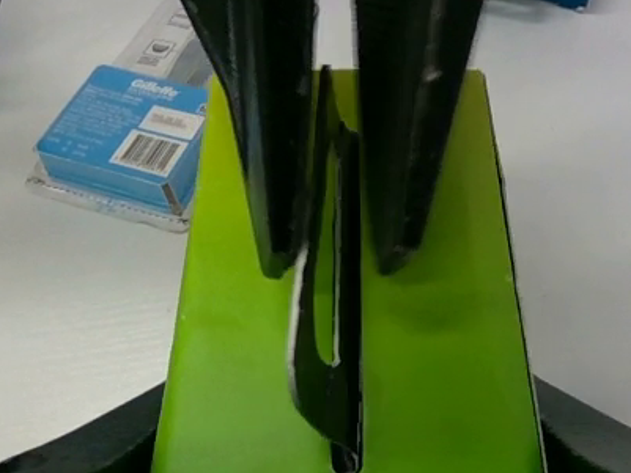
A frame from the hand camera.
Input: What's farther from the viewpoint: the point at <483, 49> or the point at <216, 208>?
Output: The point at <483, 49>.
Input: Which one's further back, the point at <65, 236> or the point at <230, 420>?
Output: The point at <65, 236>.
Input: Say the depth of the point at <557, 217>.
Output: 31.3 cm.
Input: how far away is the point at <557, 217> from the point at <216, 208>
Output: 25.4 cm.
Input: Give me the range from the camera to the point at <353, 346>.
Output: 8.7 cm.
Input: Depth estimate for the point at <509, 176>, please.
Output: 33.1 cm.
